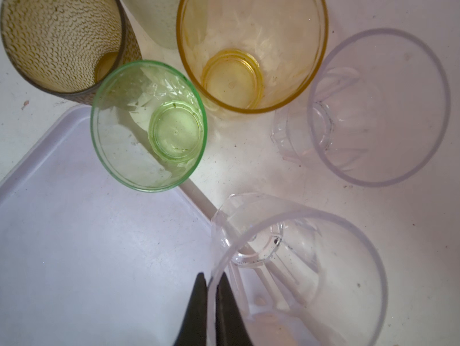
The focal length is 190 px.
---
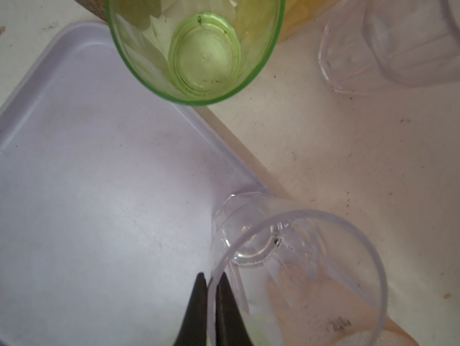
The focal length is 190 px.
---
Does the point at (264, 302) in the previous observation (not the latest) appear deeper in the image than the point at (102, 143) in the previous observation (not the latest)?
yes
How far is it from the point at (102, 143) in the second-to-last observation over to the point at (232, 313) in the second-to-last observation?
They're about 11.8 centimeters apart.
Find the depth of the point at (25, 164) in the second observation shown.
Depth: 14.2 centimeters.
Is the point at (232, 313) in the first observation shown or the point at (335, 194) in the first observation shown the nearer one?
The point at (232, 313) in the first observation shown is nearer.
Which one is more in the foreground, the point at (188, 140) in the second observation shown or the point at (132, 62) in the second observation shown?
The nearer one is the point at (132, 62) in the second observation shown.
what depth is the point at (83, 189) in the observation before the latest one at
It's about 18.6 centimeters away.
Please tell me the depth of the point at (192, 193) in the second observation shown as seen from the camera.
It's about 17.0 centimeters away.
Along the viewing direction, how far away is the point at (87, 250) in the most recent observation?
It's 15.9 centimeters away.
